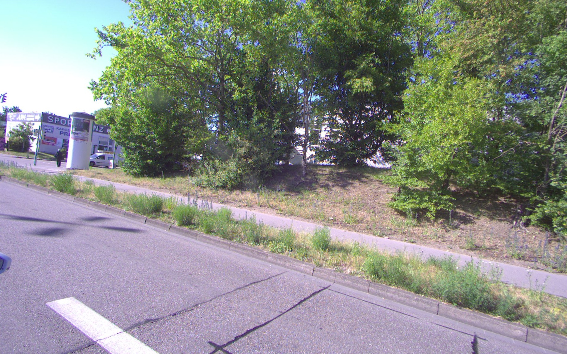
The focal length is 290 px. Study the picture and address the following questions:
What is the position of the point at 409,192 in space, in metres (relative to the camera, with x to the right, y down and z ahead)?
(4.41, 0.25, 10.33)

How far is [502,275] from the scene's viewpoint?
5563mm

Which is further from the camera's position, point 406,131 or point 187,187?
point 187,187

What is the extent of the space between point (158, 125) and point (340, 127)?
9.93 meters

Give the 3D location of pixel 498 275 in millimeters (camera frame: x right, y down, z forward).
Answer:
(3918, 1598, 5339)

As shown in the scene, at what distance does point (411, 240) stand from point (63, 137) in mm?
56992

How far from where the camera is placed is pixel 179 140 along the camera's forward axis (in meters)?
16.9

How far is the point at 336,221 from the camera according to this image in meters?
10.0

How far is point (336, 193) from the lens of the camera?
40.3 feet

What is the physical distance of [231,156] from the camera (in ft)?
48.1

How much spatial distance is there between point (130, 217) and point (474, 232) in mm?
10099

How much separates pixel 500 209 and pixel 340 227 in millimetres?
5381

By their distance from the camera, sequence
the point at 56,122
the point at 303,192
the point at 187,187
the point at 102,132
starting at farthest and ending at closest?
the point at 102,132
the point at 56,122
the point at 187,187
the point at 303,192

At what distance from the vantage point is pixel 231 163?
13501 mm

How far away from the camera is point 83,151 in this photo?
21.1m

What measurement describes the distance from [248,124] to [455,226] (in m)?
10.7

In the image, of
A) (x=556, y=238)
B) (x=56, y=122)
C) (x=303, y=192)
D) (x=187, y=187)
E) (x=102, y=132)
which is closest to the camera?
(x=556, y=238)

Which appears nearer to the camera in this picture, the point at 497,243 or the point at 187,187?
the point at 497,243

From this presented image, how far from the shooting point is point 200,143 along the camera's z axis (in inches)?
566

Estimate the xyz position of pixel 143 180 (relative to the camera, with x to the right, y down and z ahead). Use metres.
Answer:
(-7.95, -0.25, 16.39)

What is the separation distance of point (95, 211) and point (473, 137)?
11735 mm

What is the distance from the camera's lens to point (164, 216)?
803cm

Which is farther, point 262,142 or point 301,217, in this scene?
point 262,142
